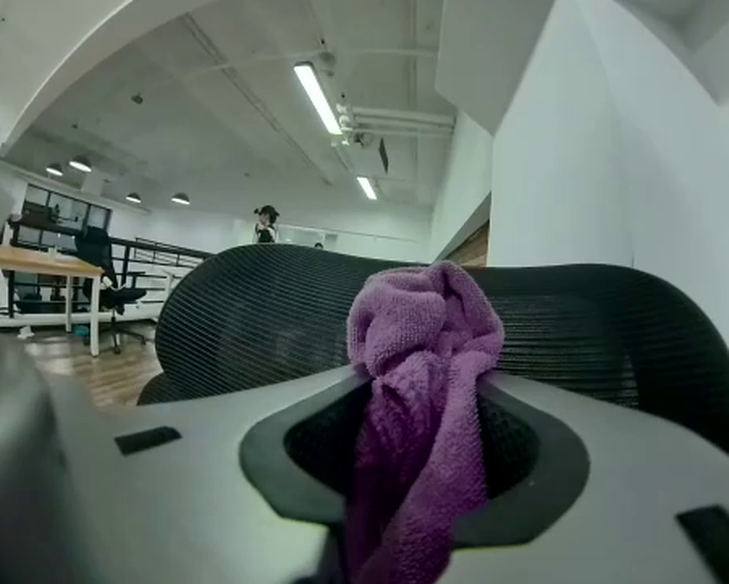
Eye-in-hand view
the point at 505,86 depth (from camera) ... 12.3 inches
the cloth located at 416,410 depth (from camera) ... 3.6 inches
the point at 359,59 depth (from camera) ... 70.3 inches
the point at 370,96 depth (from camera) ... 90.6 inches
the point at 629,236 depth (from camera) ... 3.9 inches
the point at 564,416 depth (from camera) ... 2.2 inches
